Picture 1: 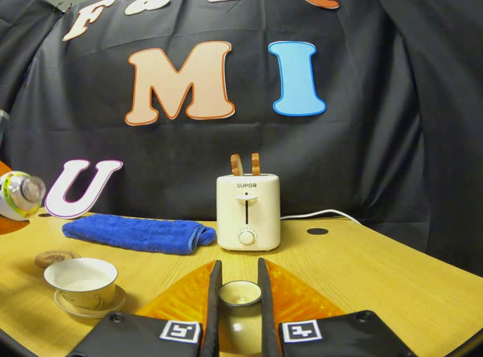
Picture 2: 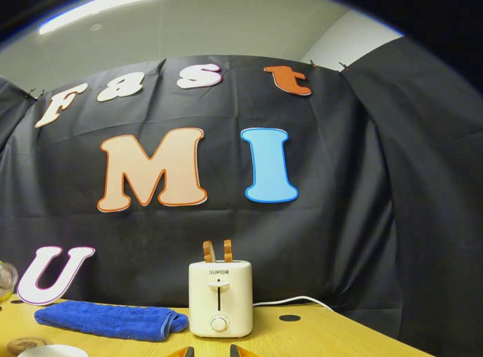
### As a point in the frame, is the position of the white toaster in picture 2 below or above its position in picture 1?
below

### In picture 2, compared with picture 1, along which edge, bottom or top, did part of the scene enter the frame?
top

